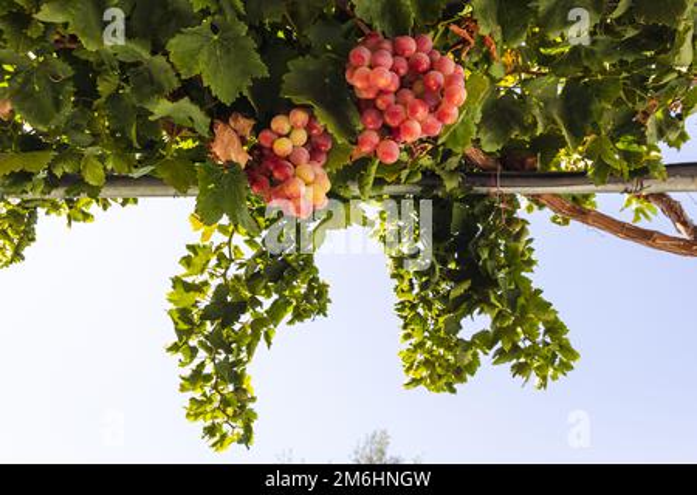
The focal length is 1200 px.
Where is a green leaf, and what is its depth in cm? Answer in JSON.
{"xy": [219, 58], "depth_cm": 118.5}
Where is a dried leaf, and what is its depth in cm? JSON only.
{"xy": [228, 146], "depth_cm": 130.1}
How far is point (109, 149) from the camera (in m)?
1.432
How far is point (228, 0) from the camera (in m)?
1.175
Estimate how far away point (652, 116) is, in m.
1.481
